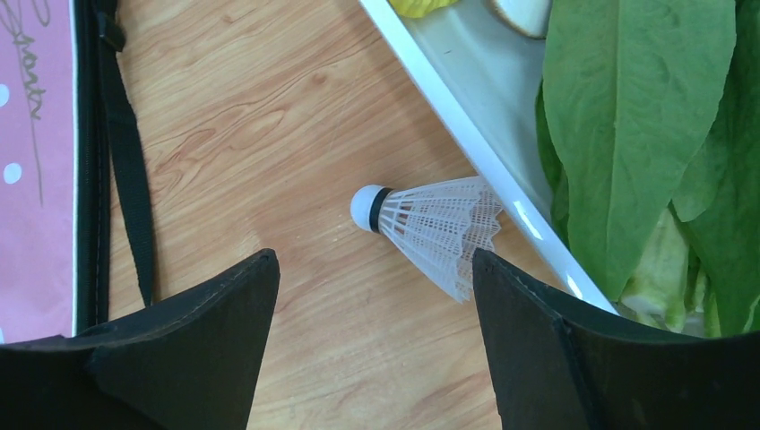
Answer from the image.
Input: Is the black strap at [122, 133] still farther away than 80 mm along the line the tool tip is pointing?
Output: Yes.
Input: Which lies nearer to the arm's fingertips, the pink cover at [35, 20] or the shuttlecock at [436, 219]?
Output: The shuttlecock.
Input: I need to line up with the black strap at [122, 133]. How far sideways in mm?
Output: Left: 172 mm.
